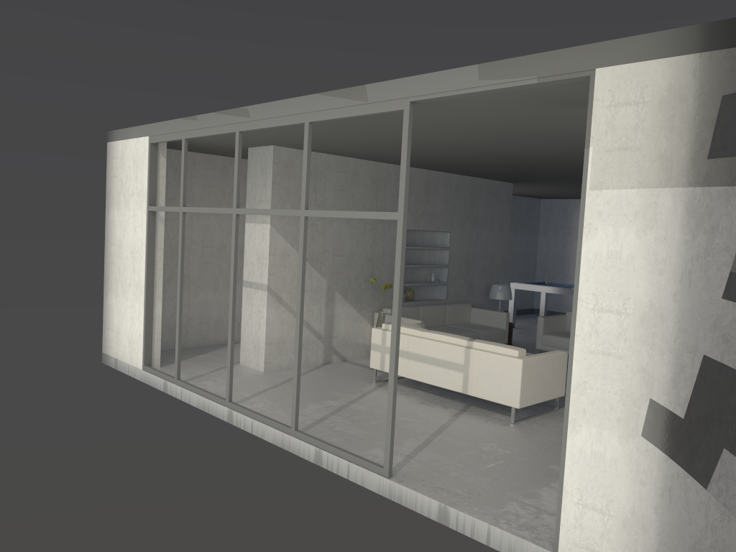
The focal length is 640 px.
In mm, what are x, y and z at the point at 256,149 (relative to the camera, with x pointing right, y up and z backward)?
(-1254, 1415, -7149)

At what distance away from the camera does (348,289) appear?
7.87 metres

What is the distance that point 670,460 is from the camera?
2.93 metres

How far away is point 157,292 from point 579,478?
5.07 metres

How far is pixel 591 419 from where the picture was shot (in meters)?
3.20

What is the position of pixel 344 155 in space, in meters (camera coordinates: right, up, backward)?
(-0.28, 1.42, -7.53)

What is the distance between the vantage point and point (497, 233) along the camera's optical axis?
32.7ft

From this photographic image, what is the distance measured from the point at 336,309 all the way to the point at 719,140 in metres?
5.44

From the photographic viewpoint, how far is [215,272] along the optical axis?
842cm

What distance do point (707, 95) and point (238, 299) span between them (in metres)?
6.84

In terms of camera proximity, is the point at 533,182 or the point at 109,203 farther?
the point at 533,182

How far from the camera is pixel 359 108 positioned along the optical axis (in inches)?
173

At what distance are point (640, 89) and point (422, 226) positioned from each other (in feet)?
18.9

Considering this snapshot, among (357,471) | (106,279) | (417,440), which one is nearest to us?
(357,471)

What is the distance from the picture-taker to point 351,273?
25.9 ft

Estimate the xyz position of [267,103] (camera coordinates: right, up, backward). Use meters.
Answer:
(-0.82, 1.40, -5.17)

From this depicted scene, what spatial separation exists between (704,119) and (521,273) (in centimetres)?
1087

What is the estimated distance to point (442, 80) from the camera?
386 centimetres

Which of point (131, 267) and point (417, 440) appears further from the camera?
point (131, 267)

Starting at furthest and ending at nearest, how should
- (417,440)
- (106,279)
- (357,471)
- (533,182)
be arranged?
(533,182) → (106,279) → (417,440) → (357,471)

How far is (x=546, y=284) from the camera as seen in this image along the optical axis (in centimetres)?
1210

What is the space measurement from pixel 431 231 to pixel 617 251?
580 cm

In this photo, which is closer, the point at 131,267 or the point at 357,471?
the point at 357,471
